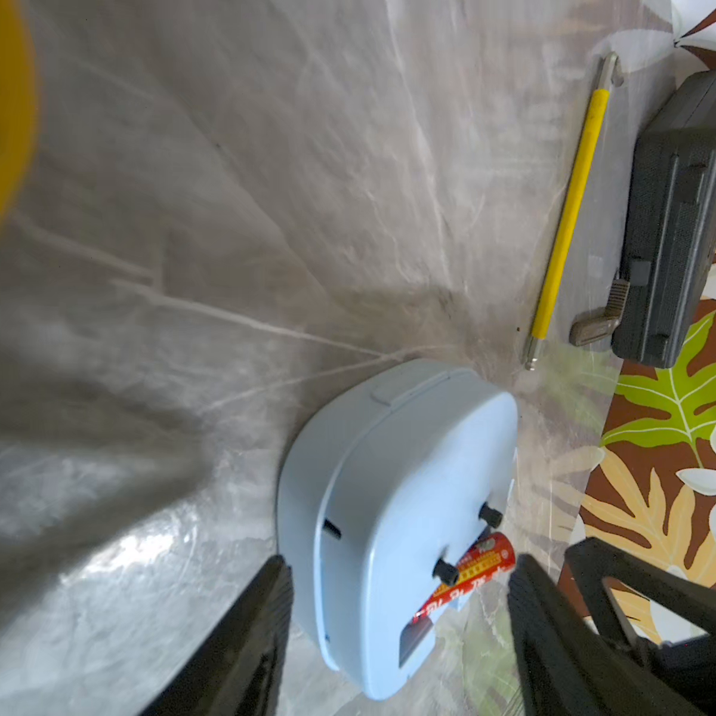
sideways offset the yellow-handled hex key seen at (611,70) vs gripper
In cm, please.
12.6 centimeters to the right
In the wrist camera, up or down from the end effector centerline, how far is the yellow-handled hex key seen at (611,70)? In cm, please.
12.1 centimeters up
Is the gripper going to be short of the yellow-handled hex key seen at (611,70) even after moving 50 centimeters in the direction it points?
no
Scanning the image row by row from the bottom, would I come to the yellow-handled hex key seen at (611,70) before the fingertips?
no
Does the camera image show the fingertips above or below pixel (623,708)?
above
